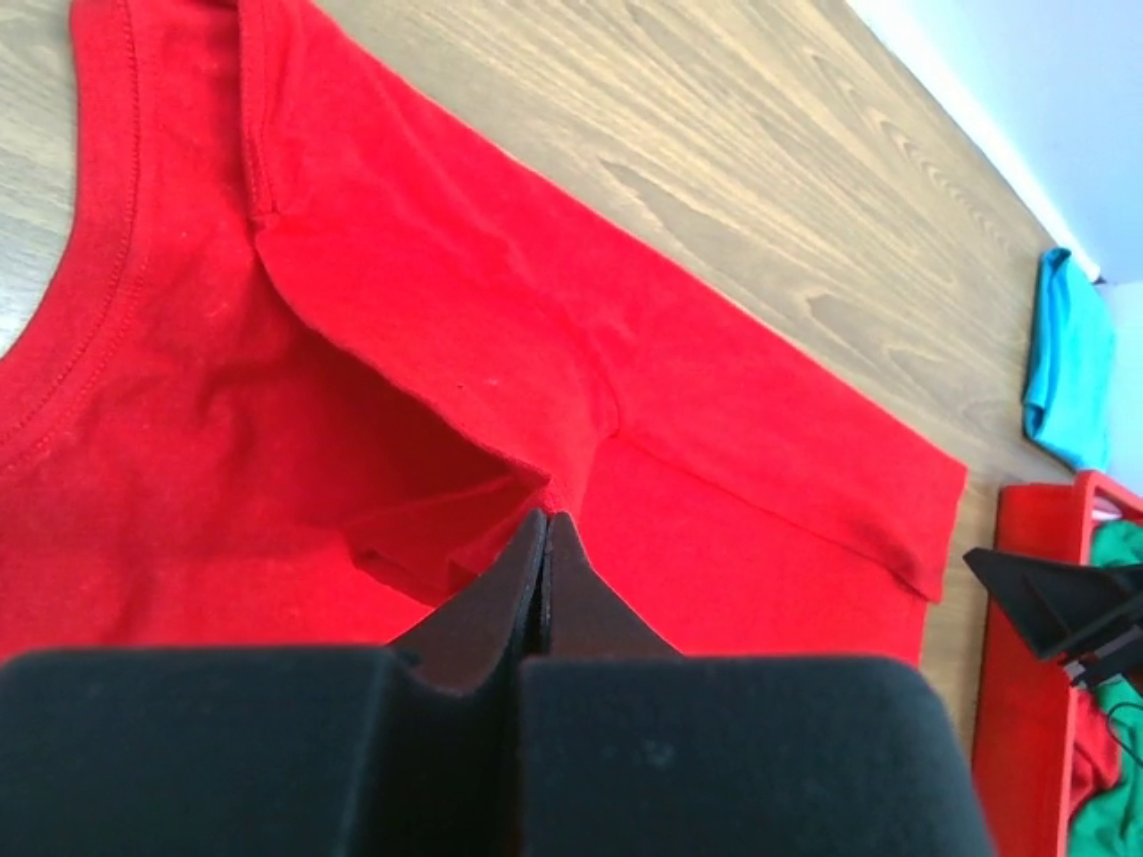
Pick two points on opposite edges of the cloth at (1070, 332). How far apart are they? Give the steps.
Real size ≈ 20.4 cm
Opposite edges: (1063, 459), (1075, 263)
Size in pixels = √((1075 − 1063)² + (459 − 263)²) = 196 px
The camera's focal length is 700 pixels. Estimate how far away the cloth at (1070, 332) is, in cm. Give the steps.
Distance = focal length × real size / size in pixels = 700 × 20.4 / 196 = 72.9 cm
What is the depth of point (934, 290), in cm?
58.8
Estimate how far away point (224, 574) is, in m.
0.257
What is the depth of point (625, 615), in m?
0.088
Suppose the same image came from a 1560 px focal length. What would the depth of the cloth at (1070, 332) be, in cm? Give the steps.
Distance = focal length × real size / size in pixels = 1560 × 20.4 / 196 = 162.4 cm
